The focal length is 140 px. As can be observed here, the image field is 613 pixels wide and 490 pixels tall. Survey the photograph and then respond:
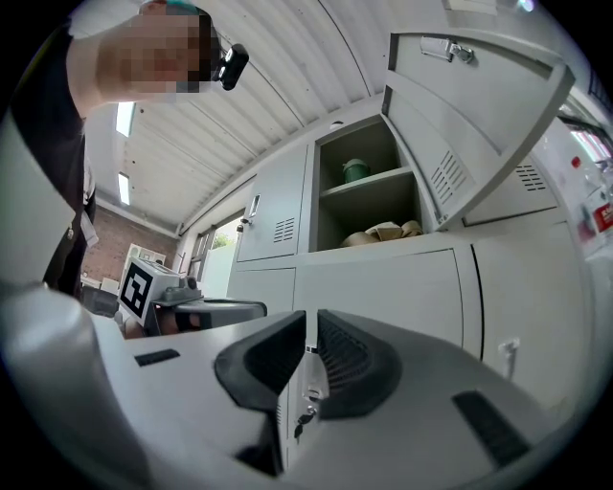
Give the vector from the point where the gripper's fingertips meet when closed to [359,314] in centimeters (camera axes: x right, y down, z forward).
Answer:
(8.8, 6.2, 10.6)

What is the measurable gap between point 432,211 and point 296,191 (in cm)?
33.9

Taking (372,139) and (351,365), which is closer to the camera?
(351,365)

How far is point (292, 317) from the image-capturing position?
0.278 ft

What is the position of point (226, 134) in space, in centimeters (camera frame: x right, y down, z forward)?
(-97.4, -127.9, 132.2)

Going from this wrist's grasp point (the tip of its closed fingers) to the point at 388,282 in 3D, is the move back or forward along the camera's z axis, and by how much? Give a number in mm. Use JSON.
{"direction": "forward", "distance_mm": 100}

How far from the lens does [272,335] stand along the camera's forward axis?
2.41 inches

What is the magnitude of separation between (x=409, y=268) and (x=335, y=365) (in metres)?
0.185

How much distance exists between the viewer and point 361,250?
250 millimetres

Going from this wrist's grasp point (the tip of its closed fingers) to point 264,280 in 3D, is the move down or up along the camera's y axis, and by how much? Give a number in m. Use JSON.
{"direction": "down", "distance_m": 0.044}

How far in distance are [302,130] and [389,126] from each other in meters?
1.341

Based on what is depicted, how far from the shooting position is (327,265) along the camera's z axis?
0.277m

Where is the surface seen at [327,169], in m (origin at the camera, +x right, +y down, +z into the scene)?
(0.063, -0.263, 0.483)

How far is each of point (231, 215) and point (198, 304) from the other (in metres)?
2.810

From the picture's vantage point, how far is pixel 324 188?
436 millimetres

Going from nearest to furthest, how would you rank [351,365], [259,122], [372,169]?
1. [351,365]
2. [372,169]
3. [259,122]

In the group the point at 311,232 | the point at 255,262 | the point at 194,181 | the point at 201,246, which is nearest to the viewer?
the point at 311,232

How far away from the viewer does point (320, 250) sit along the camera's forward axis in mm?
351

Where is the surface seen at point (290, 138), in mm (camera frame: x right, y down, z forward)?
(-203, -1133, 1353)

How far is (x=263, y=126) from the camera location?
1.292 meters

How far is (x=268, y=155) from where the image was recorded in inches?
58.67

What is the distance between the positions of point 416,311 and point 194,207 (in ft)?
12.617

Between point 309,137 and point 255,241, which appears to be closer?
point 255,241

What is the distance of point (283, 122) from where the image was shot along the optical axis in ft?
4.113

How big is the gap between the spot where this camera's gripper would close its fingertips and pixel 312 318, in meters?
0.171

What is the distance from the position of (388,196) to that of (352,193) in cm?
11.1

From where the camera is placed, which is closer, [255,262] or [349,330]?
[349,330]
